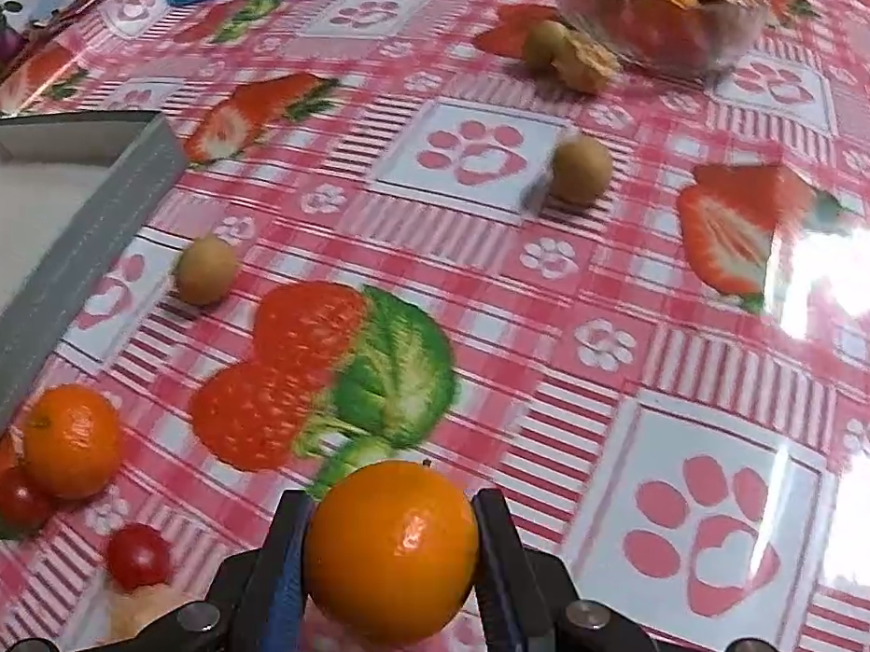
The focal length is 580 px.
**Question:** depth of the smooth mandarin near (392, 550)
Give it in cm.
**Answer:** 9.5

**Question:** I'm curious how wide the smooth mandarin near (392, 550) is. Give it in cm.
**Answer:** 3.1

